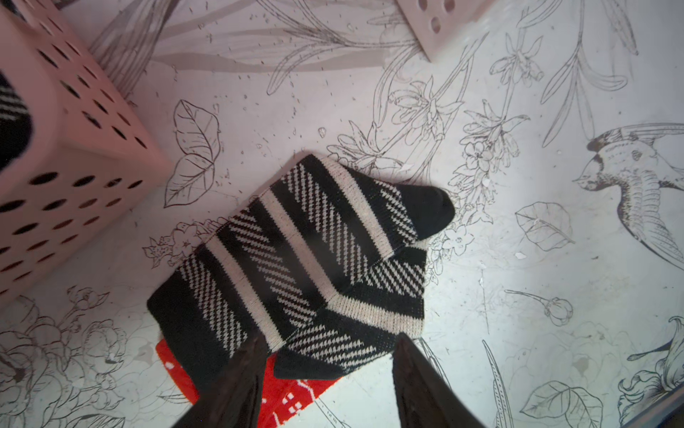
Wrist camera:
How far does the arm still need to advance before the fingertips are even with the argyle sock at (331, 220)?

6.5 cm

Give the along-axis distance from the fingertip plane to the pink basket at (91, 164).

3.0 cm

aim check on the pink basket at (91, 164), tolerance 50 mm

No

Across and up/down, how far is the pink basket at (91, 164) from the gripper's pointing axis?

Left: 9.5 cm; up: 6.0 cm

